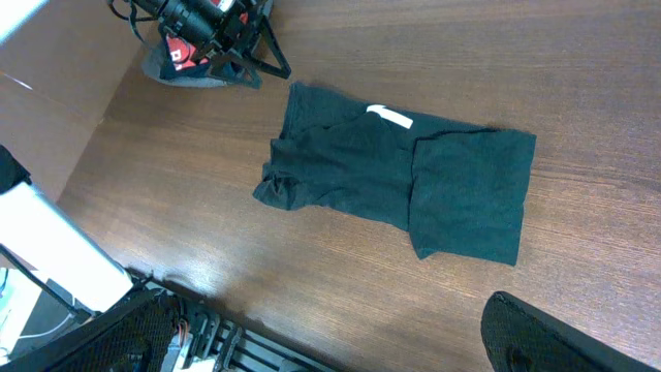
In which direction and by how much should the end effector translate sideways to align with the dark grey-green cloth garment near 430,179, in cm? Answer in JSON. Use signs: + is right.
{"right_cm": 14.1}
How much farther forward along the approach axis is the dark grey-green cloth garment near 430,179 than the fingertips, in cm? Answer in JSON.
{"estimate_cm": 35.9}
